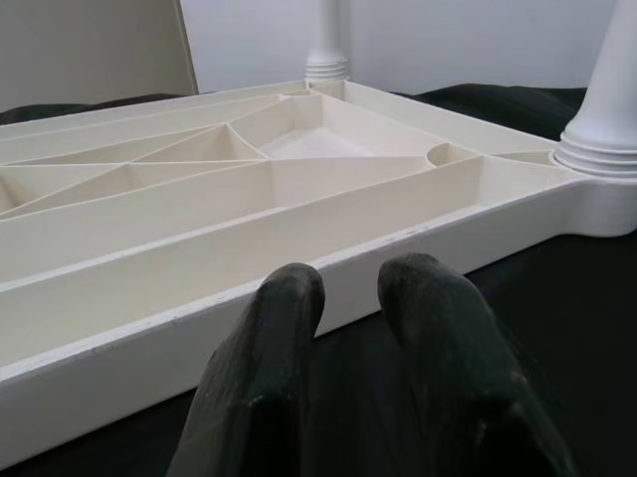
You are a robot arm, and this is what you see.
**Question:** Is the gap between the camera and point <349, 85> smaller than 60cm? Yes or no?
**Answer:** Yes

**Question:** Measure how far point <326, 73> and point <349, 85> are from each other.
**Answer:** About 3.4cm

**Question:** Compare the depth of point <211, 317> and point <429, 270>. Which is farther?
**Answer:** Point <211, 317>

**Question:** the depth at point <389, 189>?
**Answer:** About 19.1cm

